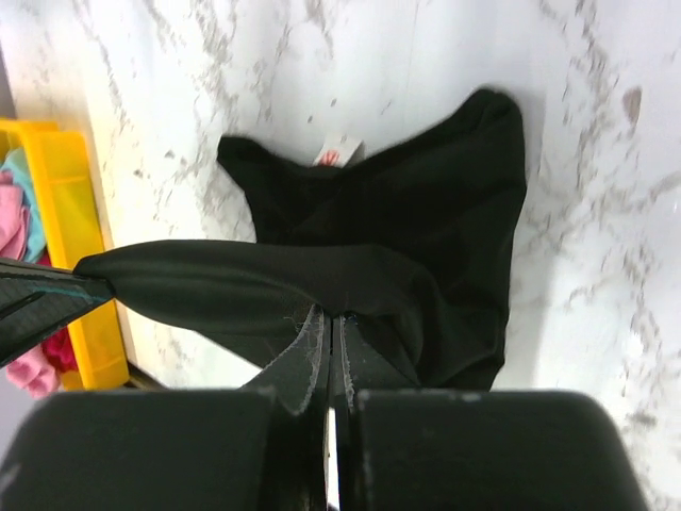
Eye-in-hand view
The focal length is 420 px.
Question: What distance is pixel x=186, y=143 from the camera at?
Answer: About 0.372 metres.

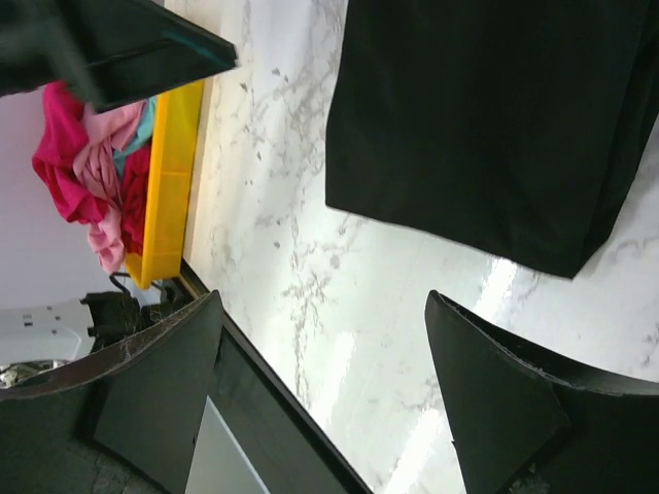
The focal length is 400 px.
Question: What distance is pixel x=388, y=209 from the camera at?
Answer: About 0.300 metres.

